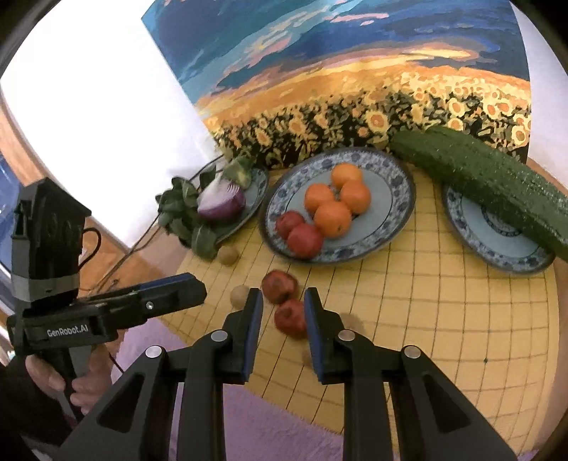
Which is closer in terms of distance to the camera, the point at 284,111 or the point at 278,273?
the point at 278,273

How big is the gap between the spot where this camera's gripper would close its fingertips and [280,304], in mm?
54

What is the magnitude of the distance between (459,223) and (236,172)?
303 mm

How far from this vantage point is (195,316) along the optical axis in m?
0.234

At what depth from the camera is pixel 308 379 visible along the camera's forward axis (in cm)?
14.3

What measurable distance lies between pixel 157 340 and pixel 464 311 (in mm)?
330

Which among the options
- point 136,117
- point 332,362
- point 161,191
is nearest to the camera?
point 332,362

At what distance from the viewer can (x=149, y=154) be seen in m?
0.378

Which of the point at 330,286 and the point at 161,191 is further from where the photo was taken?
the point at 161,191

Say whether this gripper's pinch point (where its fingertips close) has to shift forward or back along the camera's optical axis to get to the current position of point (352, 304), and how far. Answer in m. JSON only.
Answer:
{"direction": "forward", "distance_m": 0.038}

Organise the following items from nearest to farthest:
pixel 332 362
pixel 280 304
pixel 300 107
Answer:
pixel 332 362 → pixel 280 304 → pixel 300 107

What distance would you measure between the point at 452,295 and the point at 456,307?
0.011m

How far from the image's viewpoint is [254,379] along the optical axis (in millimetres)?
159

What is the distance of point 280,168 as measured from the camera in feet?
1.162

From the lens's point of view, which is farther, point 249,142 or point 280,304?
point 249,142

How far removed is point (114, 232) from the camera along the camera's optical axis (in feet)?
1.456

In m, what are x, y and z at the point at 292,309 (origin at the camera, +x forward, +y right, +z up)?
(0.156, 0.006, -0.053)

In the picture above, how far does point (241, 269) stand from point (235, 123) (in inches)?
9.08

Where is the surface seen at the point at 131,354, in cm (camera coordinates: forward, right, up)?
(23.2, -22.9, -17.6)

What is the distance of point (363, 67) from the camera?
175 millimetres

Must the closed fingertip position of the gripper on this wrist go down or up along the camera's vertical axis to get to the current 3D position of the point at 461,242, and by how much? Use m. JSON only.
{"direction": "up", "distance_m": 0.032}

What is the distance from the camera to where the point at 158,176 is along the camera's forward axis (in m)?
0.416

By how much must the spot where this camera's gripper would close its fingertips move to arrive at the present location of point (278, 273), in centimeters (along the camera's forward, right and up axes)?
(5.6, -0.7, 0.6)

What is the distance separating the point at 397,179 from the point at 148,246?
489 millimetres

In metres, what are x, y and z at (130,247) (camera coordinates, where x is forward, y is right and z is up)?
(0.487, -0.417, -0.027)

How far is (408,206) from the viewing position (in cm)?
17.6

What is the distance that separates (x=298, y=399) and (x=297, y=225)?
6.07 inches
